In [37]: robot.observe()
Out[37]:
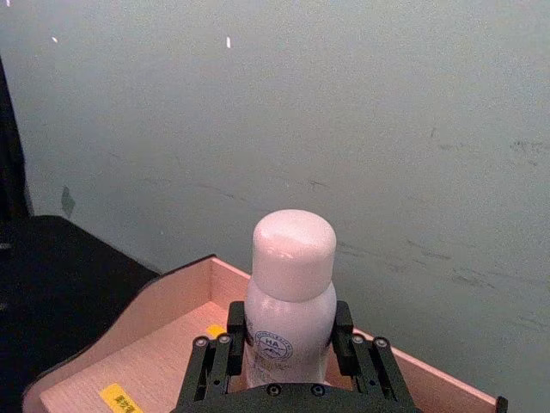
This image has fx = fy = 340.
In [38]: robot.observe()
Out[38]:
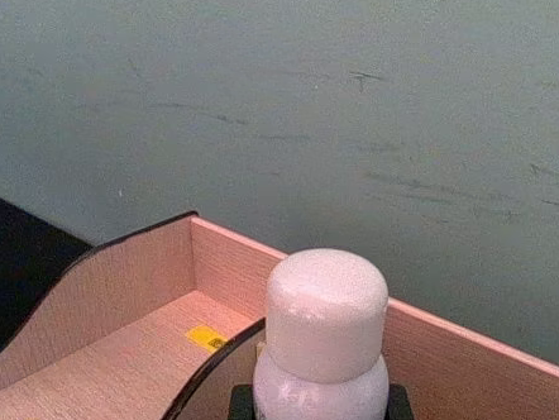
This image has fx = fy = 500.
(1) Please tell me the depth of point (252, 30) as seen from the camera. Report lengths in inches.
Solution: 13.6 in
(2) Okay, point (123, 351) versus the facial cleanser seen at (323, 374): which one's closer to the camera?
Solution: the facial cleanser seen at (323, 374)
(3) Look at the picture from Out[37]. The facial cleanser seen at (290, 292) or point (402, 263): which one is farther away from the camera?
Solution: point (402, 263)
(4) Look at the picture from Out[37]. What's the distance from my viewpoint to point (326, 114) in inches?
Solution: 13.2 in
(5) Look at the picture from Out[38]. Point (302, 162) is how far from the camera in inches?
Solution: 13.9 in
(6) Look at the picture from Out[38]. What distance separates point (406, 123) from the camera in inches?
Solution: 11.6 in
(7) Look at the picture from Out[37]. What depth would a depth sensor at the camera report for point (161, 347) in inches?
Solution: 12.2 in
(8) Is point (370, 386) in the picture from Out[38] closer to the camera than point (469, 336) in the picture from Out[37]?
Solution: yes
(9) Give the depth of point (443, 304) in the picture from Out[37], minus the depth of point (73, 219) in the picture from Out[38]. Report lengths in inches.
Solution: -11.4 in
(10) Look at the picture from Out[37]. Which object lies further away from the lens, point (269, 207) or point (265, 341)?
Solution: point (269, 207)
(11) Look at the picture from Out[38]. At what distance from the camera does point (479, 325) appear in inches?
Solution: 12.0 in
